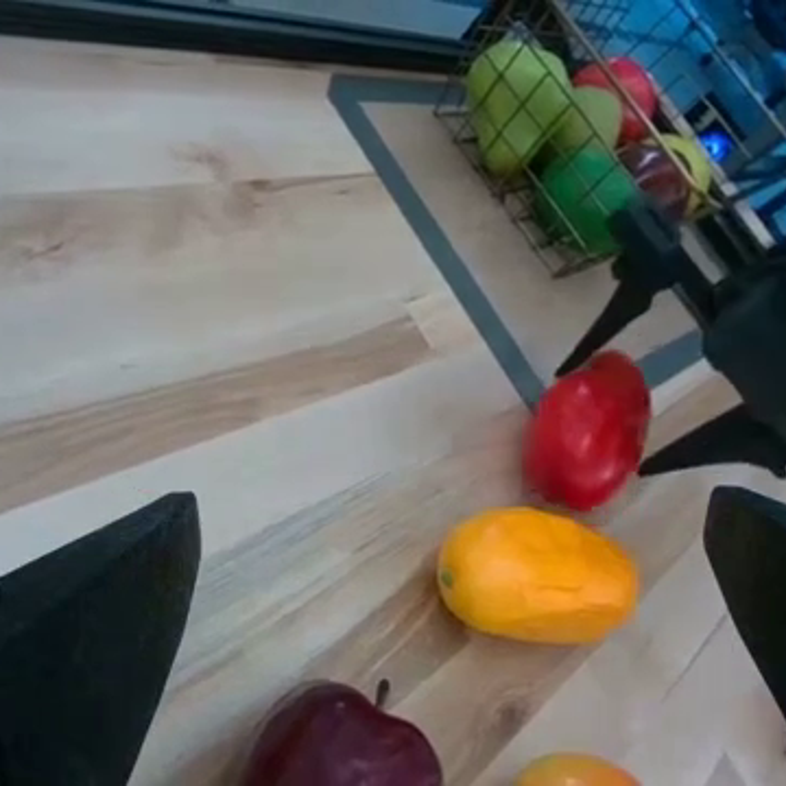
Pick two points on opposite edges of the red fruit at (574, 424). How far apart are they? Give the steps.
True span ≈ 5.8 cm
Endpoints: (538, 412), (642, 447)
Span in pixels = sqrt((642 - 538)^2 + (447 - 412)^2) = 110 px
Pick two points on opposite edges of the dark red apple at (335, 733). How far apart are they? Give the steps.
True span ≈ 5.3 cm
Endpoints: (258, 733), (422, 733)
Span in pixels = 422 - 258 = 164 px
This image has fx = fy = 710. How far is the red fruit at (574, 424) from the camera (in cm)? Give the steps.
Distance = focal length * true span / span in pixels = 710 * 5.8 / 110 = 37.4 cm
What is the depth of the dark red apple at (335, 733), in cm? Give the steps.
Distance = focal length * true span / span in pixels = 710 * 5.3 / 164 = 22.9 cm
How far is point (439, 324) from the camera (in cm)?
42.5
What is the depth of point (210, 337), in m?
0.326
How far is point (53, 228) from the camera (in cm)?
30.7
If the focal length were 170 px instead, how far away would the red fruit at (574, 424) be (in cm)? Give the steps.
Distance = focal length * true span / span in pixels = 170 * 5.8 / 110 = 9.0 cm
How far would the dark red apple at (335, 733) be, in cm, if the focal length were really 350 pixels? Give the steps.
Distance = focal length * true span / span in pixels = 350 * 5.3 / 164 = 11.3 cm
